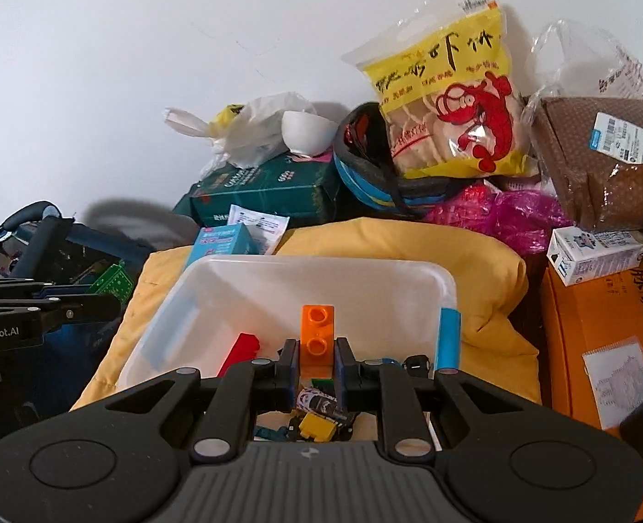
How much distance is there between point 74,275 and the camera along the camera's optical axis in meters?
0.88

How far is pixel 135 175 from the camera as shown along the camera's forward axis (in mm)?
874

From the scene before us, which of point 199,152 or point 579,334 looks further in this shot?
point 199,152

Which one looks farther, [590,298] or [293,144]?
[293,144]

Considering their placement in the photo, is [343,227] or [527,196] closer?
[527,196]

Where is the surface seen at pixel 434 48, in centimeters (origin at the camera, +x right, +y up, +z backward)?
(16.9, 31.7, -41.9)

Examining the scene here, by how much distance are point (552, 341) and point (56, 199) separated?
1.51 m

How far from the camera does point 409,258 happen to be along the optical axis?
0.42 meters

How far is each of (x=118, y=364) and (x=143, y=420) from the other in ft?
1.52

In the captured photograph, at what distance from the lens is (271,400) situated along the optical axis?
90 mm

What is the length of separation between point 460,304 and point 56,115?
1.14m

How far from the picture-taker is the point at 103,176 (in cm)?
89.9

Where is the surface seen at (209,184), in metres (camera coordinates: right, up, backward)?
(-0.214, 0.150, -0.626)

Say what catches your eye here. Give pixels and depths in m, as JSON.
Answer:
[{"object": "red brick", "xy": [241, 349], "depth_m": 0.409}, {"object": "orange brick", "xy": [317, 336], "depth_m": 0.137}, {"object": "yellow brick", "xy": [317, 428], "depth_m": 0.313}, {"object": "snack bag", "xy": [452, 97], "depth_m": 0.397}, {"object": "toy car", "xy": [319, 402], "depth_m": 0.327}]

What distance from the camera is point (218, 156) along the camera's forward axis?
0.58 meters

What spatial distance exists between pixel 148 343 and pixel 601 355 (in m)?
0.42

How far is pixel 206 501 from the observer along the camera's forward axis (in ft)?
0.13

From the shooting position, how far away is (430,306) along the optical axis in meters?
0.30
